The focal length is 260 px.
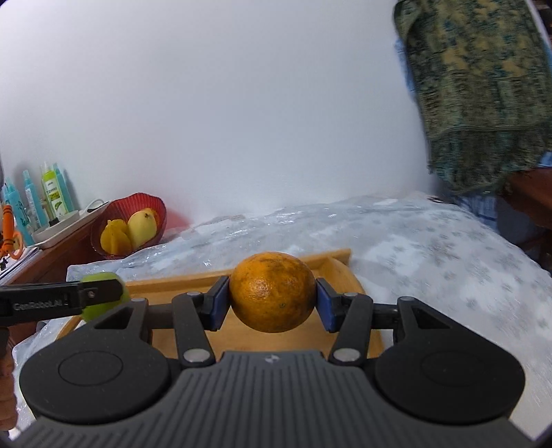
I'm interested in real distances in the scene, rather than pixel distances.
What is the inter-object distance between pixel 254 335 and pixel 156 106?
0.643m

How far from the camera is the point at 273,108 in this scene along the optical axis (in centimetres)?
59.7

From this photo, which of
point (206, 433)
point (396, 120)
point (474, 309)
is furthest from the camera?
point (396, 120)

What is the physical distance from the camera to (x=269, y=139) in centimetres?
62.7

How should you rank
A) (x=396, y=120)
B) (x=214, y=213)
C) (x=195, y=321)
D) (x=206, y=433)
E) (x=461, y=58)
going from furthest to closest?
(x=214, y=213) > (x=396, y=120) > (x=461, y=58) > (x=195, y=321) > (x=206, y=433)

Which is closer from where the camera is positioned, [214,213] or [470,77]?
[470,77]

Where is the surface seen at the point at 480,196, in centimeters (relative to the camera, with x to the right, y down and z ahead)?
(49.9, -5.6, 46.8)

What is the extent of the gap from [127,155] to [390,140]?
2.442 ft

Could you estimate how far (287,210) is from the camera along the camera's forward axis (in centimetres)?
57.1

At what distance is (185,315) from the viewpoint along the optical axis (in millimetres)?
80

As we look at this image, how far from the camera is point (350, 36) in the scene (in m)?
0.508

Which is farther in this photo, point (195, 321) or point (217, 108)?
point (217, 108)

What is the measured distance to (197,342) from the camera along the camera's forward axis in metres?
0.063

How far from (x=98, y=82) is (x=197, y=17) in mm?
369

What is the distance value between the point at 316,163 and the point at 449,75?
16.27 inches

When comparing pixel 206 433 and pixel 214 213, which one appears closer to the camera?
pixel 206 433

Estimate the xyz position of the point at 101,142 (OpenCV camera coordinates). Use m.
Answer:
(-0.542, -0.245, 0.651)

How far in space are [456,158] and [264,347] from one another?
1.704 ft

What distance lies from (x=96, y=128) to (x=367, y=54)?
2.685ft

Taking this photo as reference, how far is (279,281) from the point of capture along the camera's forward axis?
0.395 feet

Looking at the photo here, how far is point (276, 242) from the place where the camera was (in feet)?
1.458

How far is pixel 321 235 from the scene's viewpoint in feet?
1.412

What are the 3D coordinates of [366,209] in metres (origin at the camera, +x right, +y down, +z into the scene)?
(0.189, -0.021, 0.496)
